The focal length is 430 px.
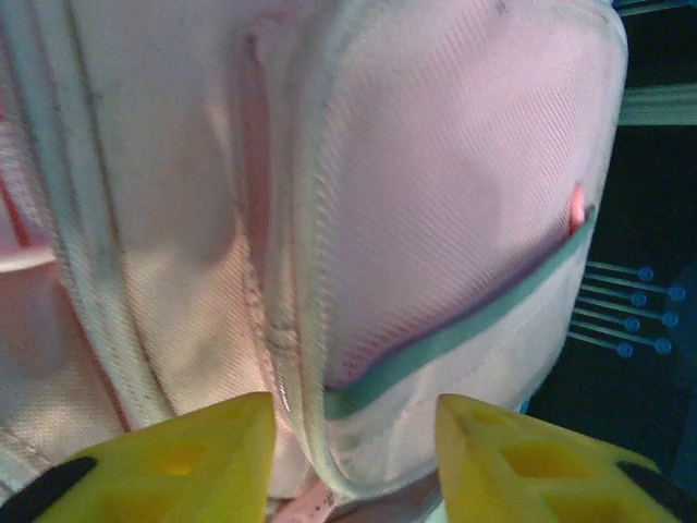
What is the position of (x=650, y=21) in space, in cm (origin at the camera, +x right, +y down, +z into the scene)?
(37.3, -29.6, 51.8)

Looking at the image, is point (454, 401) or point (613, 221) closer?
point (454, 401)

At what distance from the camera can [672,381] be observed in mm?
539

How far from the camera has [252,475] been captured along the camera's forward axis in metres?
0.075

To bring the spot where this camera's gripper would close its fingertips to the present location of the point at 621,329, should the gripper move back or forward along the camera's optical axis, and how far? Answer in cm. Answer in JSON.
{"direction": "forward", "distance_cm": 49.4}

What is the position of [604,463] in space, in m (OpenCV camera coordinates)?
(0.038, 0.030, 0.062)

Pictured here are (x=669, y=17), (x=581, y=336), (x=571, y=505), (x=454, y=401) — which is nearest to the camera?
(x=571, y=505)

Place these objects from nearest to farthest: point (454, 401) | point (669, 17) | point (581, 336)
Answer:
point (454, 401), point (669, 17), point (581, 336)

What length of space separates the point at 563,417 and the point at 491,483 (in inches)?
25.09

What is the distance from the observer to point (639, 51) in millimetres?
565

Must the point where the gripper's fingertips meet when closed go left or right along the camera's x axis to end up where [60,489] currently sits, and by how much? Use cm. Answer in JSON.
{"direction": "left", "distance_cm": 4.0}

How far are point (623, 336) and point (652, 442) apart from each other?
0.137 metres

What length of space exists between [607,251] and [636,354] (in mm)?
153

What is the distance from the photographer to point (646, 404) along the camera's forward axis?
1.796 feet

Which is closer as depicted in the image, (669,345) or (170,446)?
(170,446)

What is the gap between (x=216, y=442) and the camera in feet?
0.226

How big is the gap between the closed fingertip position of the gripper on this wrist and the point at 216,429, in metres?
0.032

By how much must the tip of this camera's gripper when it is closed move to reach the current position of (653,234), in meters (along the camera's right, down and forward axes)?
(0.434, -0.071, 0.504)

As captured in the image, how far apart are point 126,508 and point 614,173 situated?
2.482 ft

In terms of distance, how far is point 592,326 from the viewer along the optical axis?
60.8 centimetres

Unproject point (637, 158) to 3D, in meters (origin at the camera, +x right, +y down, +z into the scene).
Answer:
(0.438, -0.155, 0.636)

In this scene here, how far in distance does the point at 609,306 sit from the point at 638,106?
1.001 feet

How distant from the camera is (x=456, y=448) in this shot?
7.6cm

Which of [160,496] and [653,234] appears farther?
[653,234]

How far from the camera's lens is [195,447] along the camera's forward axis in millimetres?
71

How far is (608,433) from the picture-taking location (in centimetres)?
56.2

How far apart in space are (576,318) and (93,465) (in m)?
0.678
